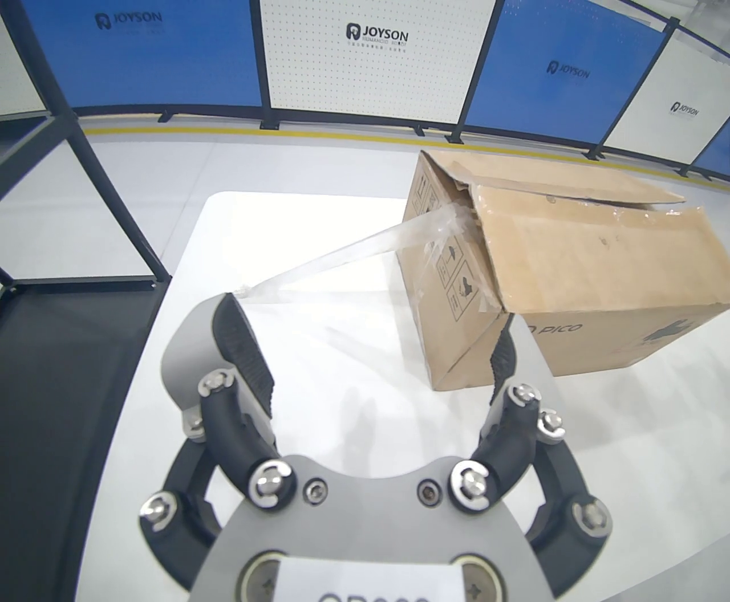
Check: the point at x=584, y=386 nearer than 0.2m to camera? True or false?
False
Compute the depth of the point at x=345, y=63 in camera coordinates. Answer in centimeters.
176.9
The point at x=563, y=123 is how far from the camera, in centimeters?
218.5
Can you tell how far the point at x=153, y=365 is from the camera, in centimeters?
28.6
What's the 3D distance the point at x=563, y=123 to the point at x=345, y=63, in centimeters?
184.3
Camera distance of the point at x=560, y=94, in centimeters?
199.9
